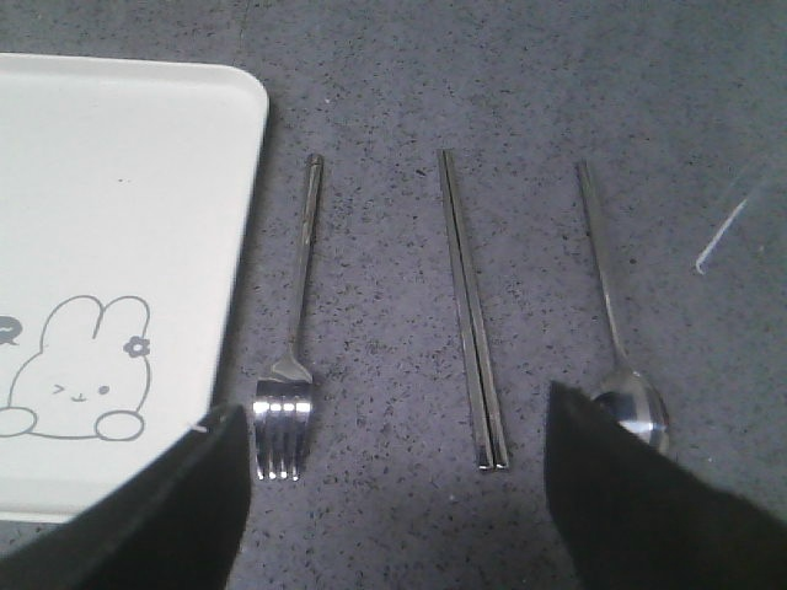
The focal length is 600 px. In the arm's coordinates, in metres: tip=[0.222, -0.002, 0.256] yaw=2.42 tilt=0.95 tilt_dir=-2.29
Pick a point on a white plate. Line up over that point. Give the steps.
White plate: at (129, 156)
Where the gripper would land: (406, 572)
Gap right in the image ≈ -0.152 m
Gap up in the image ≈ 0.215 m
Image right, in the arm's axes = (cos(yaw), sin(yaw)) = (cos(2.42), sin(2.42)) = (-0.751, 0.661)
Image up, in the arm's axes = (-sin(yaw), cos(yaw)) = (-0.661, -0.751)
Move = gap right × image right + gap up × image up = -0.152 × (-0.751, 0.661) + 0.215 × (-0.661, -0.751) = (-0.028, -0.262) m
Target = tip + move = (0.222, -0.002) + (-0.028, -0.262) = (0.194, -0.264) m
Length of the move = √((-0.028)² + (-0.262)²) = 0.263 m
Already lined up (within 0.02 m)? 0.263 ≥ 0.02, so no
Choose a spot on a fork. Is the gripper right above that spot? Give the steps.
Fork: at (283, 400)
Where the gripper would land: (406, 572)
Gap right in the image ≈ -0.053 m
Gap up in the image ≈ 0.068 m
Image right, in the arm's axes = (cos(yaw), sin(yaw)) = (cos(2.42), sin(2.42)) = (-0.751, 0.661)
Image up, in the arm's axes = (-sin(yaw), cos(yaw)) = (-0.661, -0.751)
Move = gap right × image right + gap up × image up = -0.053 × (-0.751, 0.661) + 0.068 × (-0.661, -0.751) = (-0.005, -0.086) m
Target = tip + move = (0.222, -0.002) + (-0.005, -0.086) = (0.217, -0.088) m
Length of the move = √((-0.005)² + (-0.086)²) = 0.086 m
Lined up (within 0.02 m)? 0.086 ≥ 0.02, so no
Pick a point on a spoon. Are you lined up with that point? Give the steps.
Spoon: at (630, 398)
Where the gripper would land: (406, 572)
Gap right in the image ≈ 0.104 m
Gap up in the image ≈ 0.071 m
Image right, in the arm's axes = (cos(yaw), sin(yaw)) = (cos(2.42), sin(2.42)) = (-0.751, 0.661)
Image up, in the arm's axes = (-sin(yaw), cos(yaw)) = (-0.661, -0.751)
Move = gap right × image right + gap up × image up = 0.104 × (-0.751, 0.661) + 0.071 × (-0.661, -0.751) = (-0.125, 0.015) m
Target = tip + move = (0.222, -0.002) + (-0.125, 0.015) = (0.097, 0.013) m
Length of the move = √((-0.125)² + 0.015²) = 0.126 m
Lined up (within 0.02 m)? 0.126 ≥ 0.02, so no
